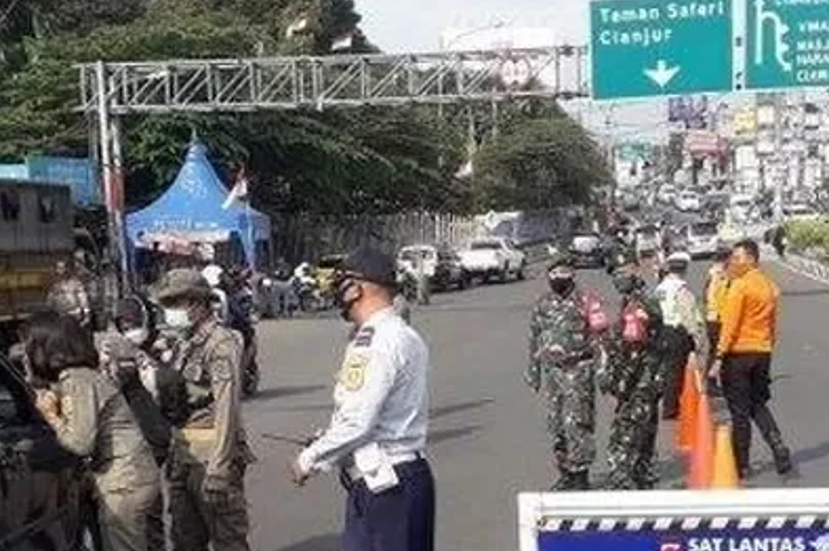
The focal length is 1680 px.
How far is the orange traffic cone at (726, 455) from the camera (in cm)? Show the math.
Opposite edges: (725, 423), (725, 489)
Actual size ≈ 33.4 cm
Apparent size = 489 - 423 = 66 px
Depth = focal length · actual size / apparent size = 1680 · 33.4 / 66 = 850.2 cm
